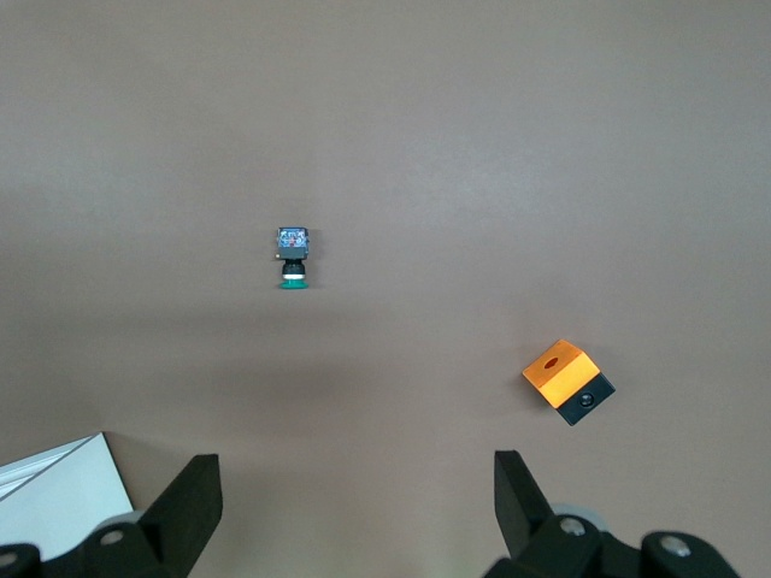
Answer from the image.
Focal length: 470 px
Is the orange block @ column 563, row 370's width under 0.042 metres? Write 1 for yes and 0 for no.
0
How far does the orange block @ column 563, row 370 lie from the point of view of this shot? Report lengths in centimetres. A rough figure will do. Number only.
56
